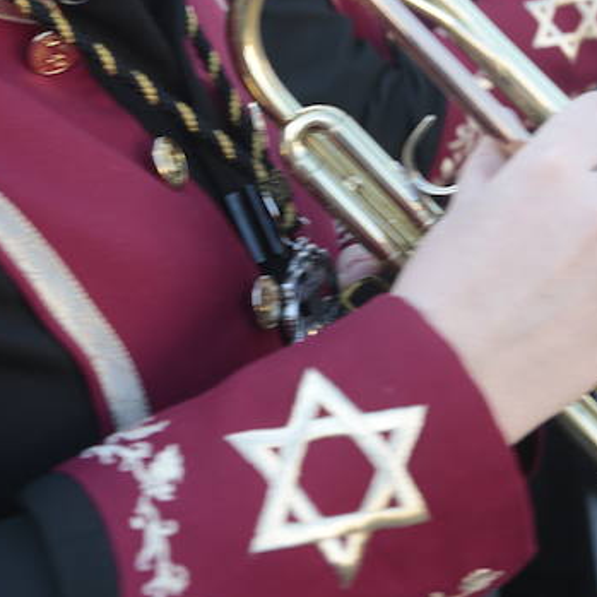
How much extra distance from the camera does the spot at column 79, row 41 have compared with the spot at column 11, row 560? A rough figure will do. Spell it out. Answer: nine centimetres
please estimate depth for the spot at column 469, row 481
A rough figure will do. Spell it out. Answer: fifty-eight centimetres
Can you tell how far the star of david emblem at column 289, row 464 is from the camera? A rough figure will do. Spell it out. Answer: fifty-seven centimetres
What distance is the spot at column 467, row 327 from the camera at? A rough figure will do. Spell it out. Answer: fifty-eight centimetres
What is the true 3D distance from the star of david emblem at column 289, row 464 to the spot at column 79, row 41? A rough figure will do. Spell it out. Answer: twenty centimetres
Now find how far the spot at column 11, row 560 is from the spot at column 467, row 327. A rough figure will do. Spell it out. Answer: eighteen centimetres
